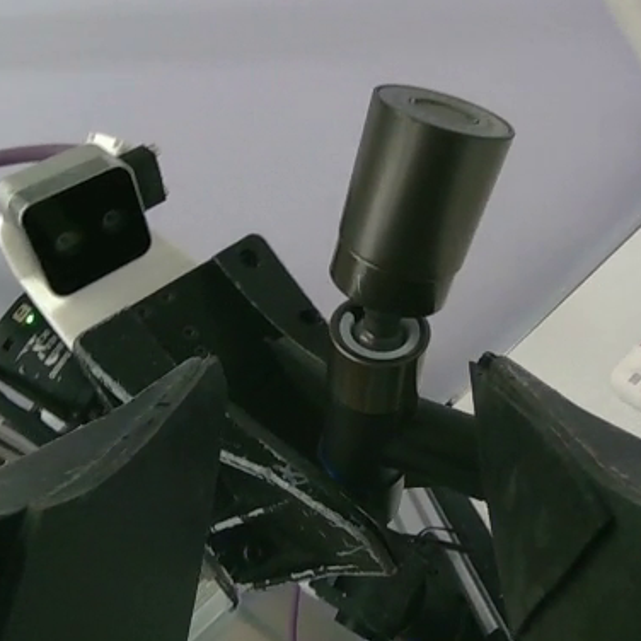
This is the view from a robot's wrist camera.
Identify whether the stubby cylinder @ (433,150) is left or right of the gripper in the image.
right
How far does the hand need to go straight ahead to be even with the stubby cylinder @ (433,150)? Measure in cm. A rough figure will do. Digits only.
2
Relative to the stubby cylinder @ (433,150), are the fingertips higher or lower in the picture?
lower
